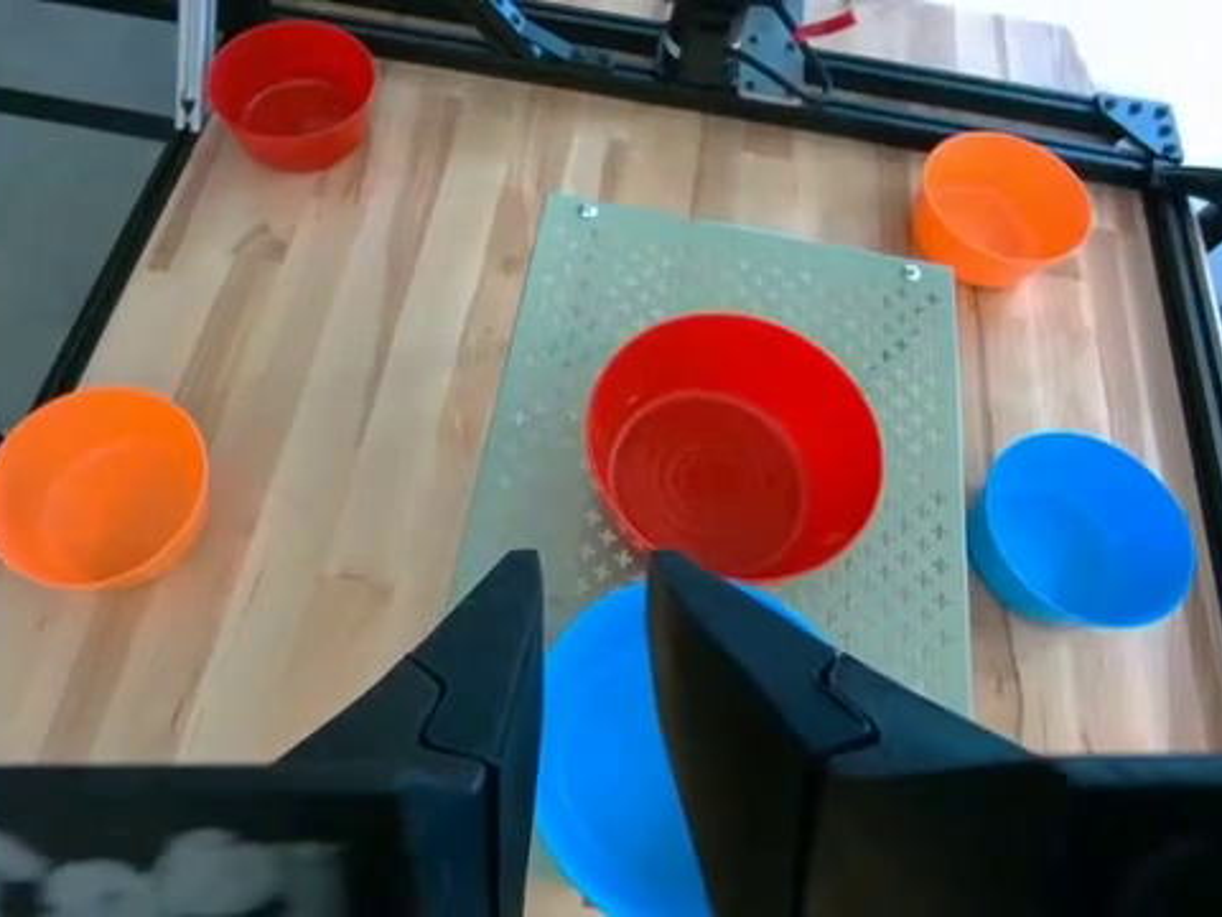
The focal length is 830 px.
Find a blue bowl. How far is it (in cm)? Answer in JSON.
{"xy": [1078, 520], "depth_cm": 51.6}
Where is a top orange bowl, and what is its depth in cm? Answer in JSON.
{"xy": [1004, 205], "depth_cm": 62.0}
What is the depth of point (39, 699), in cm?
44.2
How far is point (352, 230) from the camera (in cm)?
58.9
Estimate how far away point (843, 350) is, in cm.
56.7
